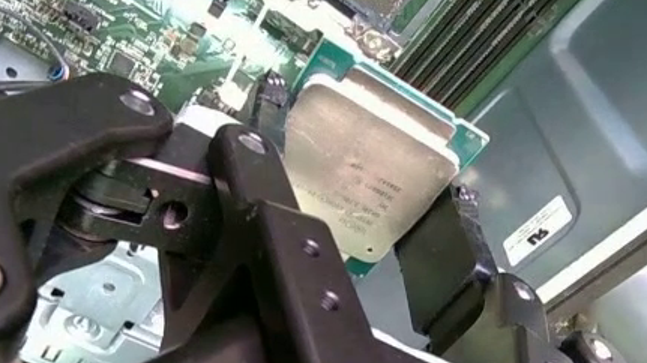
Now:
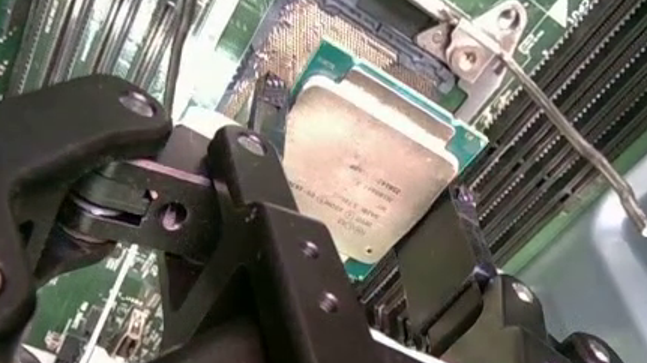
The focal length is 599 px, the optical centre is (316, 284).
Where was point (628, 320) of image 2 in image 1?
[564, 86]
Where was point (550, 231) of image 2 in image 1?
[522, 48]
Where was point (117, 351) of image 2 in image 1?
hidden
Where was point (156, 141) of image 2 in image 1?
on the gripper
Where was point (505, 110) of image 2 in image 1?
out of view
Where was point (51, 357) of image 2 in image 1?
hidden
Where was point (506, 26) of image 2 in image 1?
out of view
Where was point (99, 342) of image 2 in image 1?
hidden
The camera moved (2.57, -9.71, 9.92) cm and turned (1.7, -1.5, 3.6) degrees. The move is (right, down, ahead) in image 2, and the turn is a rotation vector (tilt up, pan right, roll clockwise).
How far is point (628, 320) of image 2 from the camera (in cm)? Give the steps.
Same point in image 1: (564, 86)
Lens distortion: small
Corrected for the turn = (564, 86) rotated by (-1.7, 1.5, -3.6) degrees = (568, 88)
Disparity in y = 88 - 320 = -232 px
Pixels from centre = 88 - 284 = -196 px
Depth = (focal length · move down - pixels from centre · move ahead) / disparity = (599 · (-9.71) - (-196) · 9.92) / (-232) = (-5816.29 - (-1944.32)) / (-232) = -3871.97 / (-232) = 16.7 cm
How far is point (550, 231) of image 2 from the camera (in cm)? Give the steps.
Same point in image 1: (522, 48)
Lens distortion: small
Corrected for the turn = (522, 48) rotated by (-1.7, 1.5, -3.6) degrees = (522, 53)
Disparity in y = 53 - 231 = -178 px
Pixels from centre = 53 - 284 = -231 px
Depth = (focal length · move down - pixels from centre · move ahead) / disparity = (599 · (-9.71) - (-231) · 9.92) / (-178) = (-5816.29 - (-2291.52)) / (-178) = -3524.77 / (-178) = 19.8 cm
